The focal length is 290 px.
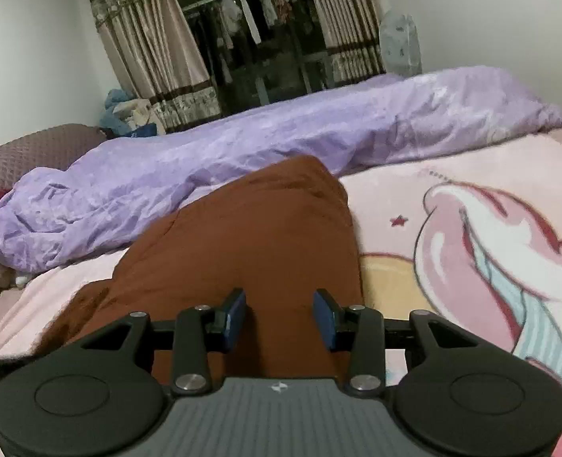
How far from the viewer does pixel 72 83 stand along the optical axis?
1749 mm

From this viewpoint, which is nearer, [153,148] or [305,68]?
[153,148]

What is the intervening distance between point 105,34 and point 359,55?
226.7 centimetres

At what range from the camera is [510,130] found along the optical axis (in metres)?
0.453

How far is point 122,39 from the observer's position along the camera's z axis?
75.63 inches

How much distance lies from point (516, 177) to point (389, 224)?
246mm

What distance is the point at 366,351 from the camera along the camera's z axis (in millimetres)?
70

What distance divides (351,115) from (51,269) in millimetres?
833

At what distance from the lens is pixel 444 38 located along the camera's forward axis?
1.468 meters

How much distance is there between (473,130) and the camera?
1.552ft

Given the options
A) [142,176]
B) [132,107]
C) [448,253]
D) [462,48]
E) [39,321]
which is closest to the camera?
[448,253]

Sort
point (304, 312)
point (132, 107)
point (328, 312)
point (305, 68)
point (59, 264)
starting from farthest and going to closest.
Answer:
point (305, 68) → point (132, 107) → point (59, 264) → point (304, 312) → point (328, 312)

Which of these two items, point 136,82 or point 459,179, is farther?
point 136,82

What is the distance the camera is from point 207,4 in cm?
227.7

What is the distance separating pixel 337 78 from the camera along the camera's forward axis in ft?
7.038

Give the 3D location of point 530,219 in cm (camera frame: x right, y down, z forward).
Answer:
(31.6, -1.1, 27.6)

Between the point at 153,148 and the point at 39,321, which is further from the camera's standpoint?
the point at 153,148

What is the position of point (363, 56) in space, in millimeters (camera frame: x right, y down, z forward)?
(668, -1391, 2057)

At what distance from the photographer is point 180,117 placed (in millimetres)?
2108

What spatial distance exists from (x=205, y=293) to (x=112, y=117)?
2476 mm

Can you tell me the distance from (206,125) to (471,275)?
1763 mm

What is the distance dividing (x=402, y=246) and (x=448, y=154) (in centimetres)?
29.2

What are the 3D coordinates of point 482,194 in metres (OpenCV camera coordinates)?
(0.289, -0.048, 0.354)
